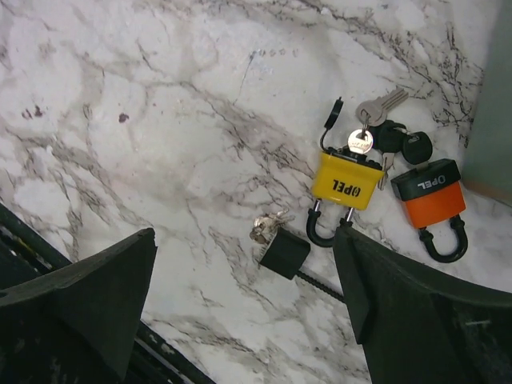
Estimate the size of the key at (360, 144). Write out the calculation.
True span ~ 2.0 cm
Opposite edges: (360, 129), (360, 154)
Span in pixels = 154 - 129 = 25 px
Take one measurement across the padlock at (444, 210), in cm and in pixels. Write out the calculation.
True span ~ 4.2 cm
Opposite edges: (411, 224), (464, 203)
Span in pixels = sqrt((464 - 411)**2 + (224 - 203)**2) = 57 px
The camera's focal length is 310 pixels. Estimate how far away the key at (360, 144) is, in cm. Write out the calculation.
Distance from the camera = focal length * true span / span in pixels = 310 * 2.0 / 25 = 24.8 cm
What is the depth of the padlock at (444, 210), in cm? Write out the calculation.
Distance from the camera = focal length * true span / span in pixels = 310 * 4.2 / 57 = 22.8 cm
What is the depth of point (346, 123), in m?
0.25
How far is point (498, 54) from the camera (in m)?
0.23
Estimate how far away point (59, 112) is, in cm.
27.3
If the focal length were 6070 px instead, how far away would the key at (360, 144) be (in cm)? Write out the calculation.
Distance from the camera = focal length * true span / span in pixels = 6070 * 2.0 / 25 = 485.6 cm
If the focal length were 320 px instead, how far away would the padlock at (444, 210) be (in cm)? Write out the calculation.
Distance from the camera = focal length * true span / span in pixels = 320 * 4.2 / 57 = 23.6 cm
